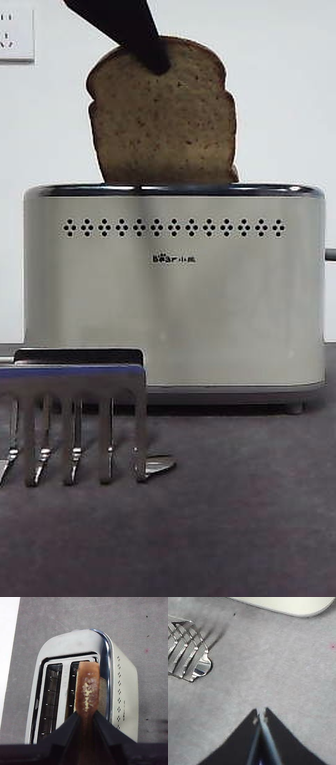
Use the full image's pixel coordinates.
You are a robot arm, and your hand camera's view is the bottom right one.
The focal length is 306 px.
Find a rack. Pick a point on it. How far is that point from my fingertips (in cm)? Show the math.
Where the fingertips would meet: at (263, 730), depth ≈ 12.3 cm
Rack: at (179, 648), depth ≈ 46.3 cm
Forward = object depth − fingertip depth = 46.3 − 12.3 = 34.0 cm
Right of the fingertips ≈ -12.4 cm
Down from the fingertips ≈ -4.3 cm
Straight-line distance = √(forward² + right² + down²) = √(34.0² + (-12.4)² + (-4.3)²) = 36.4 cm
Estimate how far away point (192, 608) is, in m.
0.494
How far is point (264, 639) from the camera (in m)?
0.435
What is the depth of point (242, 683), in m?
0.414
